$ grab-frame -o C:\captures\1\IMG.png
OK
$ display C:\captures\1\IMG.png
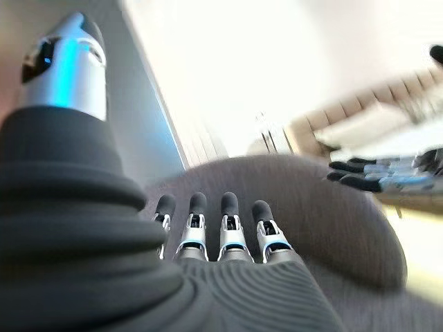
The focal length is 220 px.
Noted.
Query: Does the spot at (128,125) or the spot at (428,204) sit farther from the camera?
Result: spot at (428,204)
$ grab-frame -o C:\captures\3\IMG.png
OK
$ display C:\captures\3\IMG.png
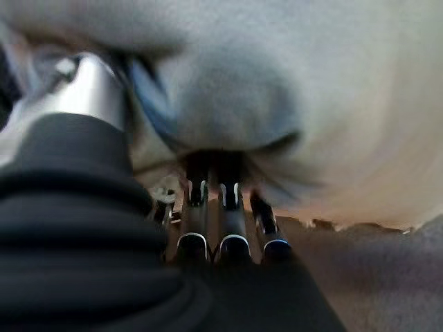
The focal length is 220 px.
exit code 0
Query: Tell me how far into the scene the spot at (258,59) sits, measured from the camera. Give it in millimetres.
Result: 68
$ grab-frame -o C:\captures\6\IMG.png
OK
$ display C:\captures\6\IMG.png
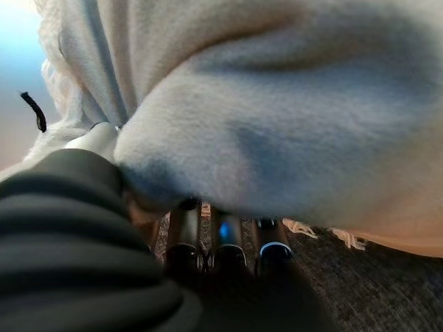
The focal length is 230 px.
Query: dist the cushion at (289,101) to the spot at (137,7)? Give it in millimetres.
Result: 61
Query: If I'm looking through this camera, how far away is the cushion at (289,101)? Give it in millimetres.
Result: 66
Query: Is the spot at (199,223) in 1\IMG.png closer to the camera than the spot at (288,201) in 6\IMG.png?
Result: no
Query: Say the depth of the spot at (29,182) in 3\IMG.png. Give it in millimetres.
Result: 48
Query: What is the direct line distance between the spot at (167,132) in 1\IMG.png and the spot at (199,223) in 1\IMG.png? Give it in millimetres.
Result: 850
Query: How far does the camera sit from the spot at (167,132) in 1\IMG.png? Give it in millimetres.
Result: 965
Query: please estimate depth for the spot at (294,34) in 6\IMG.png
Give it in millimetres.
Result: 61
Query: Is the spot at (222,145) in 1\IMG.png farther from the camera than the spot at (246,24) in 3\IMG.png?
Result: yes
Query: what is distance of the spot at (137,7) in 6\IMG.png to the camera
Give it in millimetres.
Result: 77
